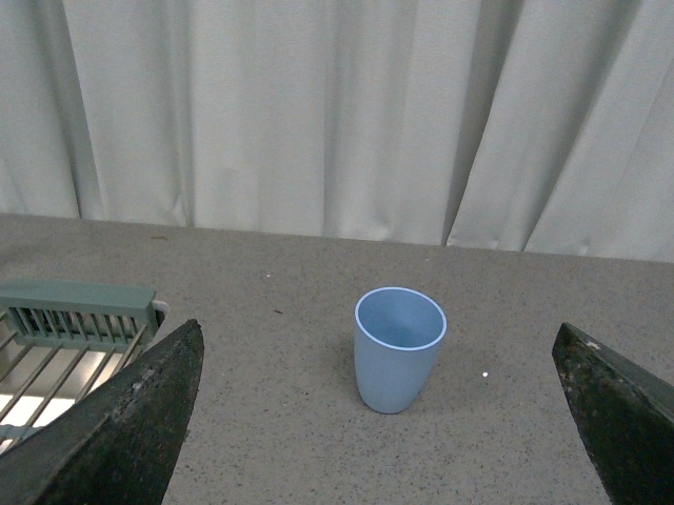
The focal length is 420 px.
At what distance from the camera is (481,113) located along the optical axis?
0.547 meters

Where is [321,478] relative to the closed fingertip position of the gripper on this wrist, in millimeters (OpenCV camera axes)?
(-22, 162, 243)

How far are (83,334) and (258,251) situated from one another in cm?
24.5

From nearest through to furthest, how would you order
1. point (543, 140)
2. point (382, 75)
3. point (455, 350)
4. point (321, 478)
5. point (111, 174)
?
point (321, 478), point (455, 350), point (382, 75), point (543, 140), point (111, 174)

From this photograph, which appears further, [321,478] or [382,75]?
[382,75]

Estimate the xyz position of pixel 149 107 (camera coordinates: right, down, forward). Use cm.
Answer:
(-25.1, -20.4, 56.0)

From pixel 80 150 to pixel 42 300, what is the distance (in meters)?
0.245

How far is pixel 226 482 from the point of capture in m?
0.338

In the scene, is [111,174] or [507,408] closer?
[507,408]

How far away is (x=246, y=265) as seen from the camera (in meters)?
0.586

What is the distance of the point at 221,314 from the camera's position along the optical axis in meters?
0.504

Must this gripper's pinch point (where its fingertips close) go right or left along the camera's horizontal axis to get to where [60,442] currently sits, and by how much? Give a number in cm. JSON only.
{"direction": "left", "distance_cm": 5.1}

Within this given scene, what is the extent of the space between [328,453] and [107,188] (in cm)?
50.3

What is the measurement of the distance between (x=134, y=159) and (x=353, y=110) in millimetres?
320

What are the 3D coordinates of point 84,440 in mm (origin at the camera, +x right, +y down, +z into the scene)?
(-38, 27, 62)

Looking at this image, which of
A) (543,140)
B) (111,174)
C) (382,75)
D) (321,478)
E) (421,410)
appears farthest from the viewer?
(111,174)

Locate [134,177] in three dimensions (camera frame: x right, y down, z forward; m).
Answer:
(-0.297, -0.121, 0.614)

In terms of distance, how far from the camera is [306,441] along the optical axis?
0.371m

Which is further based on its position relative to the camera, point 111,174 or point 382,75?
point 111,174

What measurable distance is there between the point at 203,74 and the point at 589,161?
1.701ft

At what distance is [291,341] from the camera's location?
470 millimetres

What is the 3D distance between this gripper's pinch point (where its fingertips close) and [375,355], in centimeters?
25.1

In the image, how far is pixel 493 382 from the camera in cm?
43.9

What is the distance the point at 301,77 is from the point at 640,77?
0.408 m

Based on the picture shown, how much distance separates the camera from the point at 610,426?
3.16 inches

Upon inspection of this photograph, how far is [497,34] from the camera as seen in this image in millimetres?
499

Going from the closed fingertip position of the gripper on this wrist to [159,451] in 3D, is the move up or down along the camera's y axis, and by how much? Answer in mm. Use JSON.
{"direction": "down", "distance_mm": 18}
